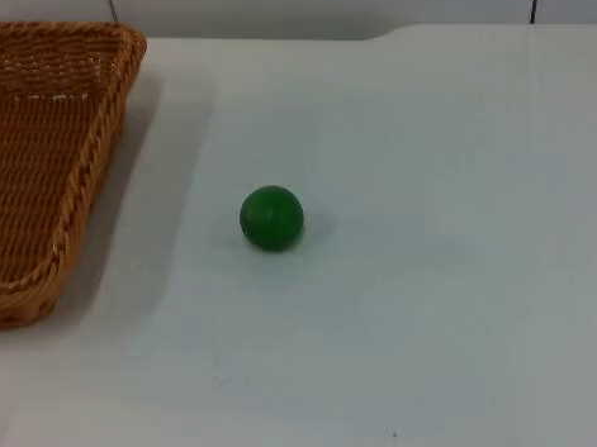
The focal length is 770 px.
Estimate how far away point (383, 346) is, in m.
0.489
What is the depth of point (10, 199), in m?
0.572
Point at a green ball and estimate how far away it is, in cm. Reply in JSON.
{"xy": [271, 218], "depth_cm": 52.7}
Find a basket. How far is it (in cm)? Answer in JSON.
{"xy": [43, 86], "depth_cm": 64.9}
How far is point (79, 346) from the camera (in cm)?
49.9
